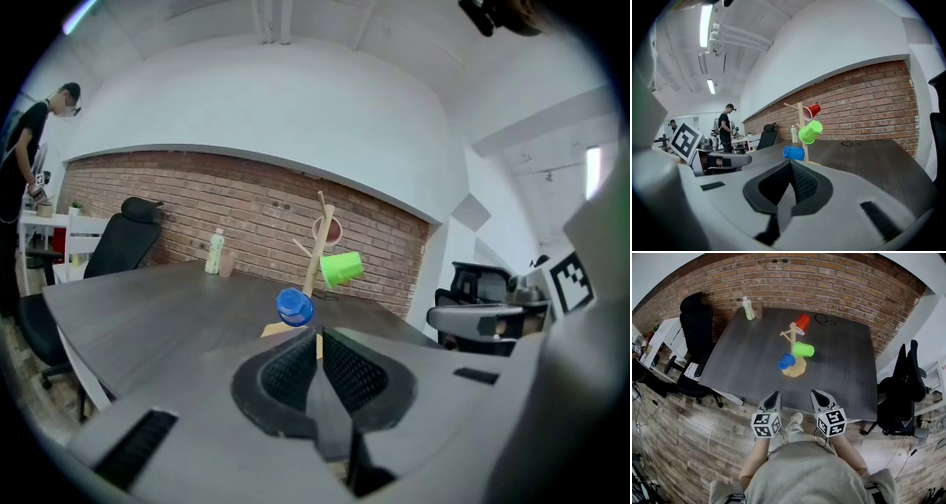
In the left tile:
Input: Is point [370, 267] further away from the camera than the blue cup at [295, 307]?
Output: yes
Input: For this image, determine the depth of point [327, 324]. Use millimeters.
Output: approx. 482 mm
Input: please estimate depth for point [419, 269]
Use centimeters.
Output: approx. 103.1 cm
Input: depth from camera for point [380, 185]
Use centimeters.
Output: approx. 80.6 cm
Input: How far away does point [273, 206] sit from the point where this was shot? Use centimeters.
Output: approx. 85.3 cm
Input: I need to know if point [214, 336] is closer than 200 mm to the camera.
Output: no
